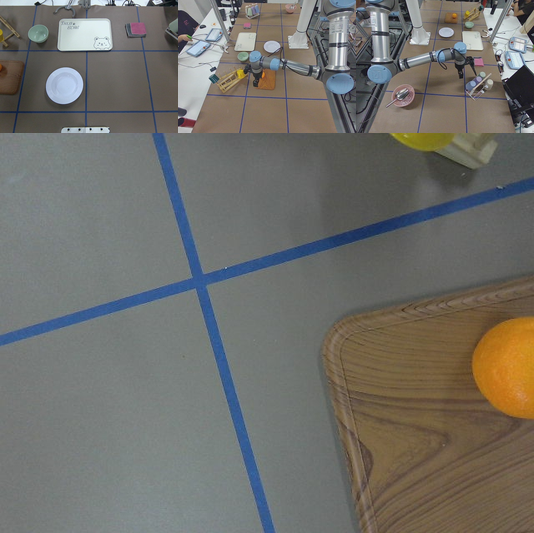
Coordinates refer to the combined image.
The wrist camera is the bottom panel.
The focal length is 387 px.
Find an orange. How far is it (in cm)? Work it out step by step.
Position in the image: (508, 367)
Edge pixels: (502, 322), (502, 412)
Size in the image = 412 - 322 = 90 px
True size ≈ 6.6 cm
Distance from the camera = focal length · true size / size in the image = 387 · 6.6 / 90 = 28.4 cm
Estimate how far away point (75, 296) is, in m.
0.36
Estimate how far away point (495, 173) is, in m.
0.32
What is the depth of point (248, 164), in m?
0.34
